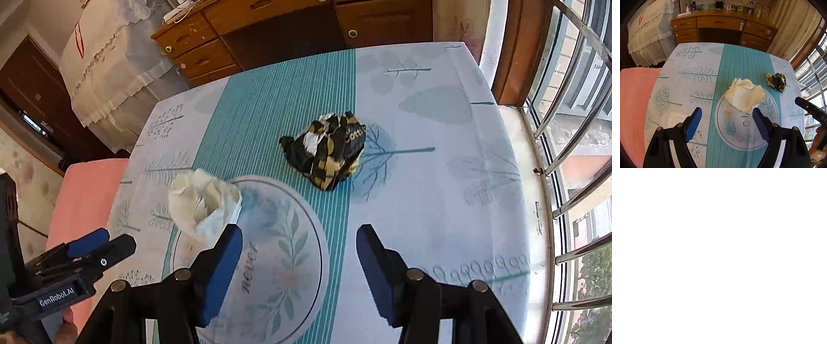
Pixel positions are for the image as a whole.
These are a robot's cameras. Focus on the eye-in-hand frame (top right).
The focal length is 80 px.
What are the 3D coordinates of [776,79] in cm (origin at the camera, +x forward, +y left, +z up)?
(21.5, -15.8, 3.0)

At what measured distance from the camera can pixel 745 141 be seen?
6.89 inches

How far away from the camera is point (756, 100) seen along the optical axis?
6.73 inches

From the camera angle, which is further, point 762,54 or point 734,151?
point 762,54

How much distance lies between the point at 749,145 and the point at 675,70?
13.60 inches

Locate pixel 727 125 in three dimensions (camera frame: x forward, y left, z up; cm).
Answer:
(19.2, -0.2, -9.5)

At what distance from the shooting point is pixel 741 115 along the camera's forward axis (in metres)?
0.206

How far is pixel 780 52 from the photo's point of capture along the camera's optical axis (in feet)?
1.807

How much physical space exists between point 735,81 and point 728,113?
87 mm

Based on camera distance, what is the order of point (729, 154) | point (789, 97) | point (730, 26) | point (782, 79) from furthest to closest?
1. point (730, 26)
2. point (789, 97)
3. point (782, 79)
4. point (729, 154)

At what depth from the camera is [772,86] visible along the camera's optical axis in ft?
0.779

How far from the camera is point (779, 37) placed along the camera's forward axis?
52.6 centimetres

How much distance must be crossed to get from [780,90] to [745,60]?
0.584 feet

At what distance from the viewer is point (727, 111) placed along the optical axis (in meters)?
0.208

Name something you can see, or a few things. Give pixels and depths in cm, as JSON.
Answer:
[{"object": "wooden desk", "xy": [721, 29], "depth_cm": 66.1}, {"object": "whole worktop", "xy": [692, 90], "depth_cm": 22.2}, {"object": "crumpled white paper wad", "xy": [744, 95], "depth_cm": 17.5}, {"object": "crumpled black-and-yellow wrapper", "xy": [776, 82], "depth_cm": 21.6}, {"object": "printed round emblem", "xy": [736, 128], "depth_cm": 19.0}]

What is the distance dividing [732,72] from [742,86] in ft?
0.329

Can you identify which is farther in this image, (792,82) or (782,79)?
(792,82)

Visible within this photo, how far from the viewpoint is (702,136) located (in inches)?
6.72
